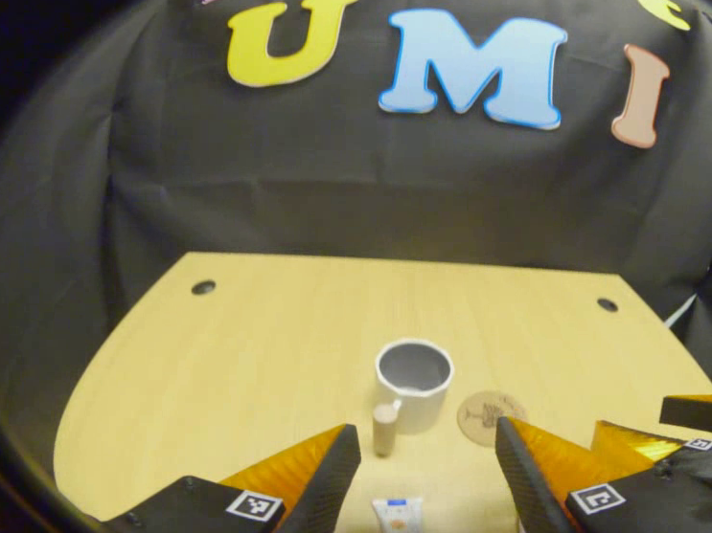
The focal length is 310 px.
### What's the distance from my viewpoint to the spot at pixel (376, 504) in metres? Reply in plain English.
It's roughly 0.171 meters from the lens.

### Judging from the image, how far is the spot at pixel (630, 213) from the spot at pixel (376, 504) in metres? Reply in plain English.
~0.732 meters

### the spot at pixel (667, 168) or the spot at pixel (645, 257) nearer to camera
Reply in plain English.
The spot at pixel (667, 168) is closer.

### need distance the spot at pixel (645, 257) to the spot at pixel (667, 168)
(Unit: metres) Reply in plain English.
That's roughly 0.244 meters.

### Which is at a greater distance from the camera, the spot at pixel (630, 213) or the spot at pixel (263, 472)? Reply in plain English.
It would be the spot at pixel (630, 213).

